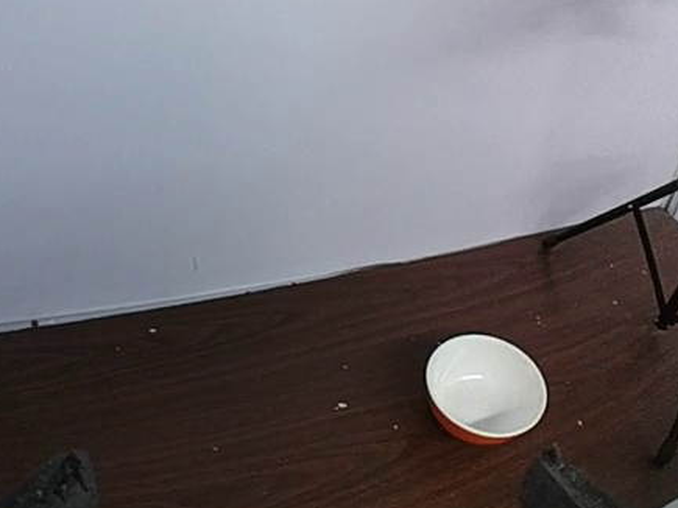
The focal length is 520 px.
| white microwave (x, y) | Not found. |
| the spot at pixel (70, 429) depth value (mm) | 421 |
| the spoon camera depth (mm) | Not in frame. |
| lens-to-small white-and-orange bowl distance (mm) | 495 |
